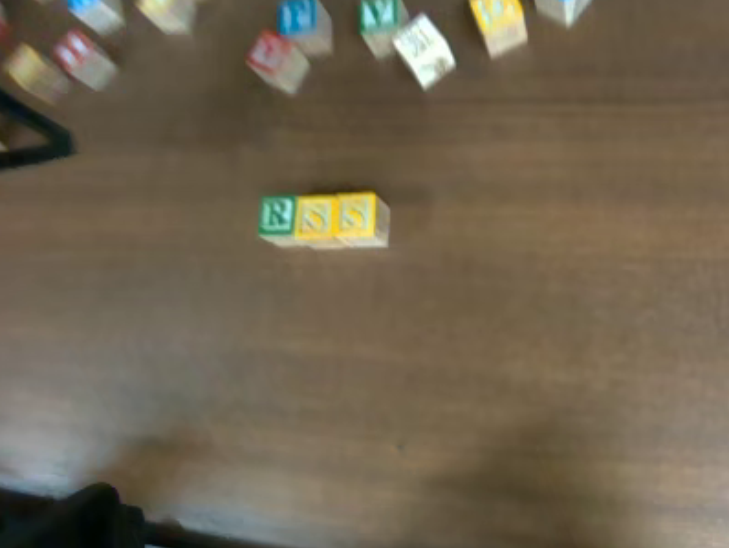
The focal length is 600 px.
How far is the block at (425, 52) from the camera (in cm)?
41.9
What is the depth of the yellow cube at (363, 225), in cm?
41.9
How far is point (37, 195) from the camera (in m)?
0.552
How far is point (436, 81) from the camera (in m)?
0.450
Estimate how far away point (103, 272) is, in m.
0.512
